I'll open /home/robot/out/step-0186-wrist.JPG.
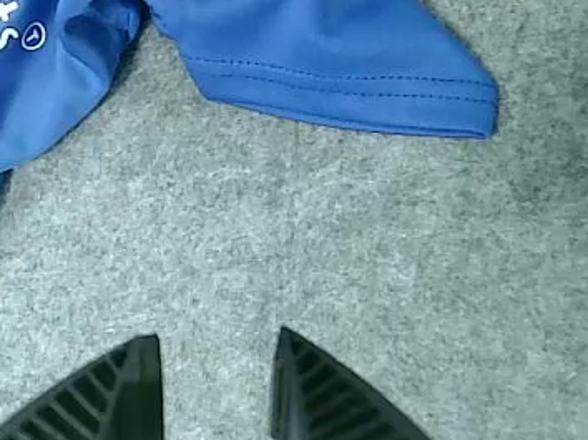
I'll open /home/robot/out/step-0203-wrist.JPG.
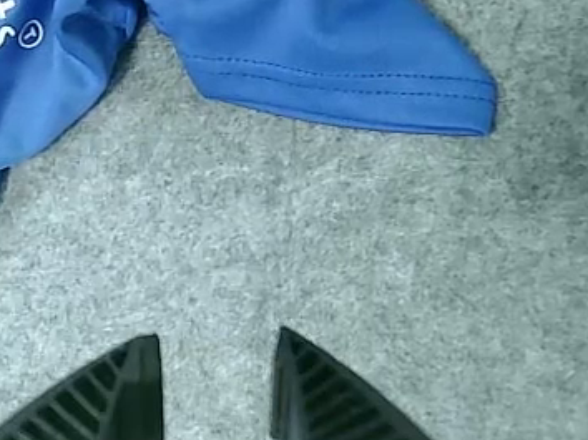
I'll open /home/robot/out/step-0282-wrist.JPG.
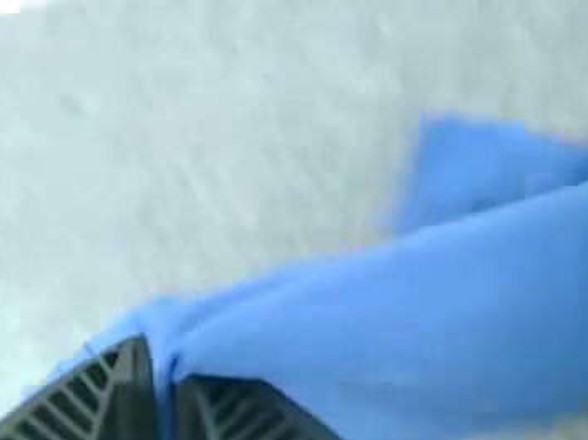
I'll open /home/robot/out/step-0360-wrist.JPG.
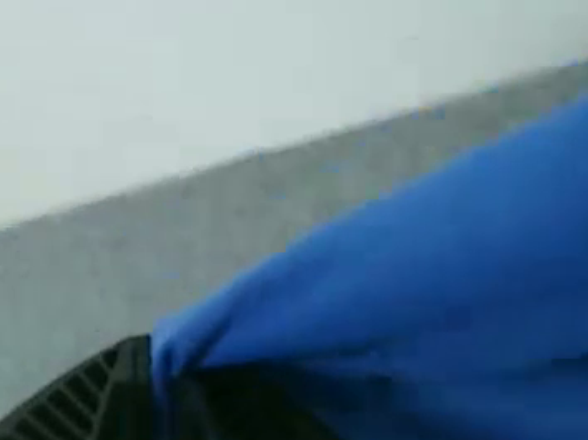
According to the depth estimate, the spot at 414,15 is 57cm from the camera.
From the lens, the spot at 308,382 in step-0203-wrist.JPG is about 12cm away.
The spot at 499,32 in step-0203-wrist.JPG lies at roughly 26cm from the camera.
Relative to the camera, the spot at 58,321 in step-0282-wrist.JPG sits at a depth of 41cm.
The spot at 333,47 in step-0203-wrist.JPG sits 26cm from the camera.
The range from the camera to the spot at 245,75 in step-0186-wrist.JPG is 27cm.
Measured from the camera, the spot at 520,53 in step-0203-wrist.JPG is 26cm away.
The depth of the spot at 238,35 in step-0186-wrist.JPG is 26cm.
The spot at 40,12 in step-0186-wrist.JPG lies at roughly 30cm from the camera.
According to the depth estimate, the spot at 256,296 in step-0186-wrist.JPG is 28cm from the camera.
